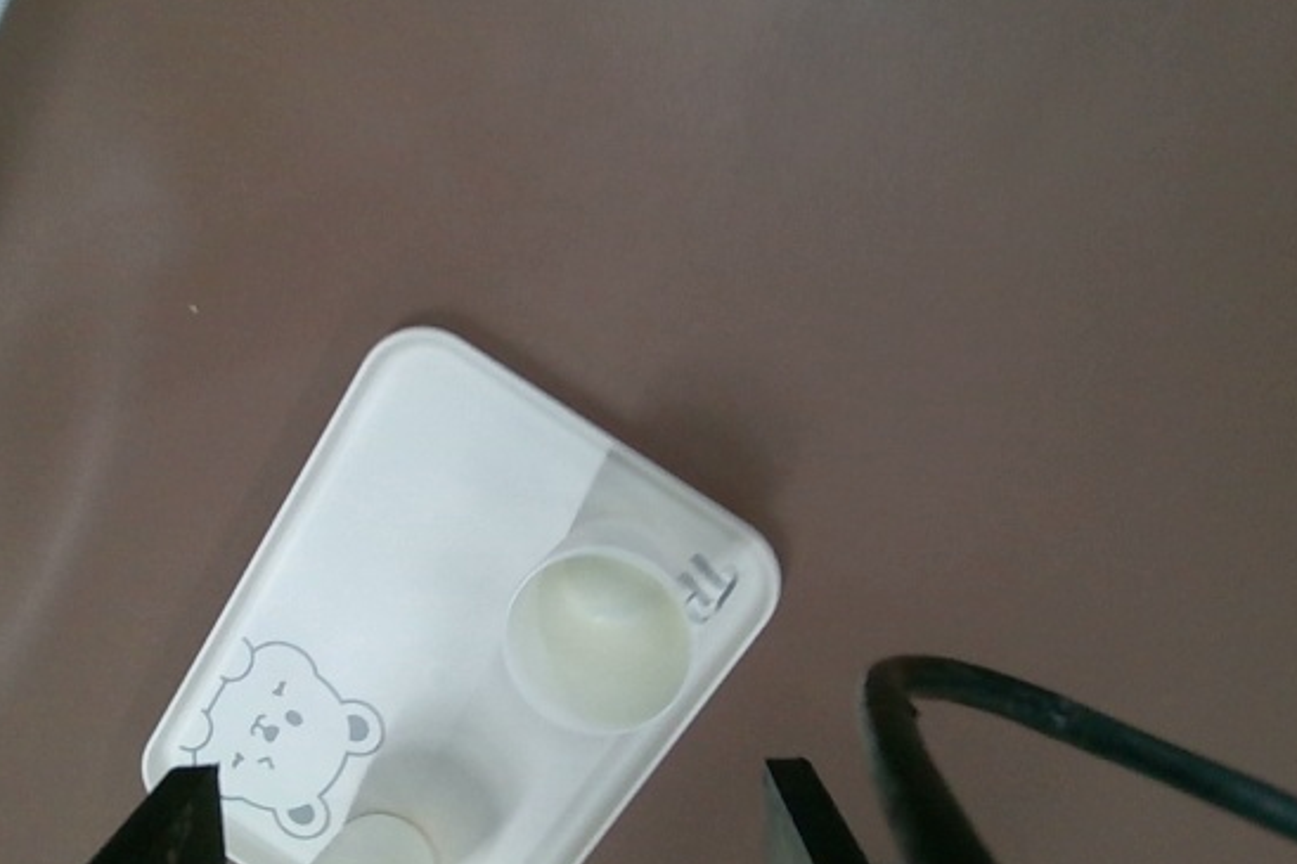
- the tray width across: 22 cm
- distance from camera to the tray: 44 cm
